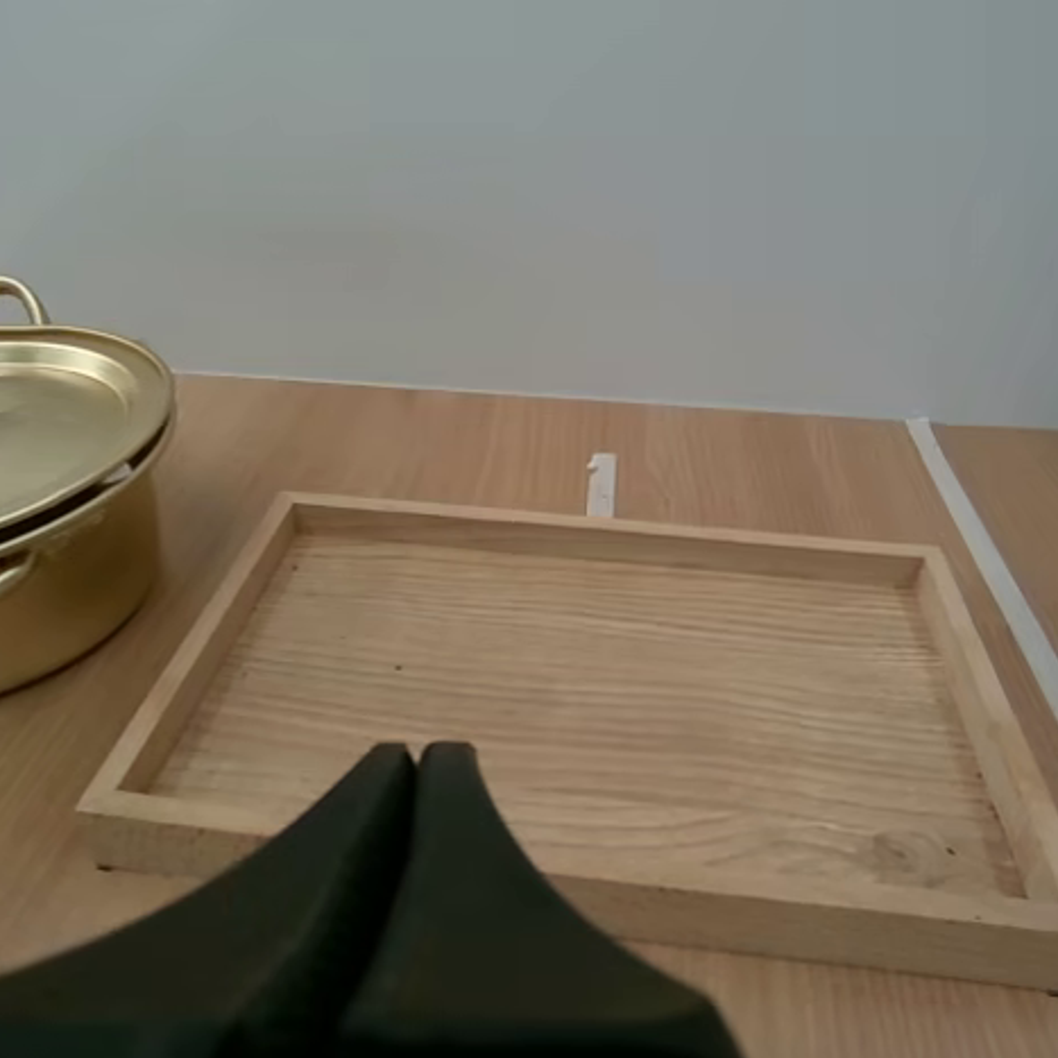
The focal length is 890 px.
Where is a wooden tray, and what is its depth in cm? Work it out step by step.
Position in the image: (748, 739)
Edge pixels: (167, 669), (1037, 774)
Span in pixels = √((1037 - 167)² + (774 - 669)²) = 876 px
True span ≈ 25.6 cm
Depth = focal length · true span / span in pixels = 890 · 25.6 / 876 = 26.0 cm
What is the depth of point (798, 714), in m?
0.282
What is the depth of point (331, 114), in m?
0.406
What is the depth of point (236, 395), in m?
0.478
